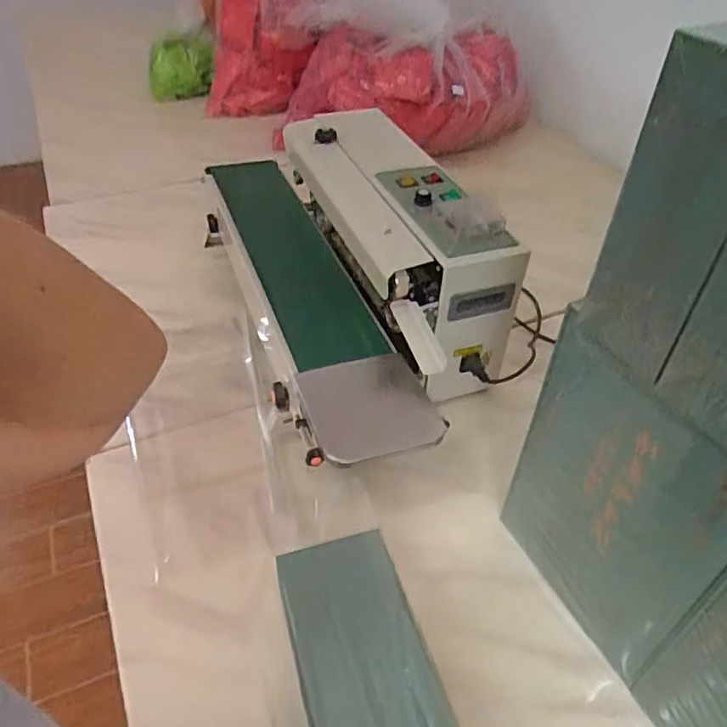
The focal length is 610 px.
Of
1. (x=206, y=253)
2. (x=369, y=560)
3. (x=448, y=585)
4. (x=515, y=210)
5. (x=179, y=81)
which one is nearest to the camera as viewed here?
(x=369, y=560)

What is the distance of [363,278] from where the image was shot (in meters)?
0.870

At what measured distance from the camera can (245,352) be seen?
1004mm

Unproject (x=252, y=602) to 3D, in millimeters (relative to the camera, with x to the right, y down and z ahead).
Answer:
(-127, 275, 703)

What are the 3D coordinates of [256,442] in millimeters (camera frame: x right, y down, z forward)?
(-155, 114, 892)

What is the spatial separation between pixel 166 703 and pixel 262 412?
0.416 meters

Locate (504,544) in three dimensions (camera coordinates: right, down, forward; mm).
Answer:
(179, 230, 778)

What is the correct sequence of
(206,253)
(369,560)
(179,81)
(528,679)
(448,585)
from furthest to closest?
1. (179,81)
2. (206,253)
3. (448,585)
4. (528,679)
5. (369,560)

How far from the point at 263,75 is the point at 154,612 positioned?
47.55 inches

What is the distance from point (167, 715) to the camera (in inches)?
24.89

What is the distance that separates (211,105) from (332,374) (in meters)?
1.077

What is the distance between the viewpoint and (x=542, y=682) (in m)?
0.667

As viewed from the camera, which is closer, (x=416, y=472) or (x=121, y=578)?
(x=121, y=578)

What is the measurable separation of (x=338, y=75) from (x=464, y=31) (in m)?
0.336

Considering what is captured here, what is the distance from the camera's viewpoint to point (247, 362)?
3.202 feet

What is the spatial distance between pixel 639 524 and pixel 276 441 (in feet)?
1.579

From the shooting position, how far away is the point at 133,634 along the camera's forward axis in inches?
26.90

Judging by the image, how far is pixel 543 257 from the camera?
1289 mm

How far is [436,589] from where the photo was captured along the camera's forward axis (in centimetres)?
73.8

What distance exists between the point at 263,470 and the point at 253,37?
942 millimetres

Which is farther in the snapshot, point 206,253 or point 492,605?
point 206,253

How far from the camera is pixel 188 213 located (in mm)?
1250

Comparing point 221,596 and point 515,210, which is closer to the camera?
point 221,596
